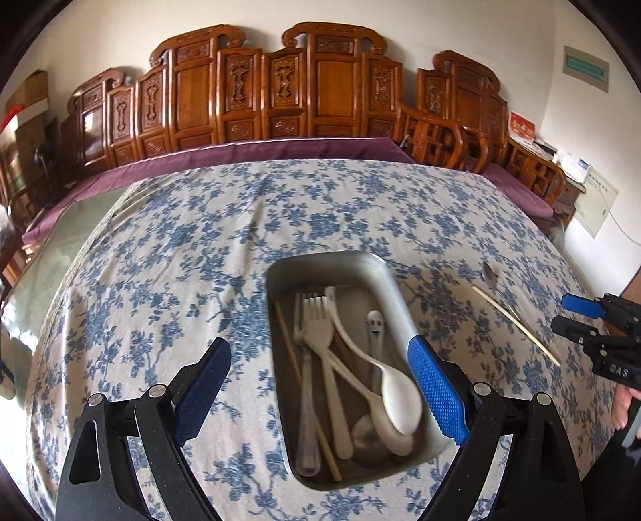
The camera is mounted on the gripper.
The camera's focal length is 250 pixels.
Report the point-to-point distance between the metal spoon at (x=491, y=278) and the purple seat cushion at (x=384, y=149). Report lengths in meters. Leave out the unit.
0.861
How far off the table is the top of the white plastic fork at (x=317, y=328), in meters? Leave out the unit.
0.037
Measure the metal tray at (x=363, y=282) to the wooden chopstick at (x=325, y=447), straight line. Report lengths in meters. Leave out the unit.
0.181
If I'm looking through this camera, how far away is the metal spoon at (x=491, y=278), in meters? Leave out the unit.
0.316
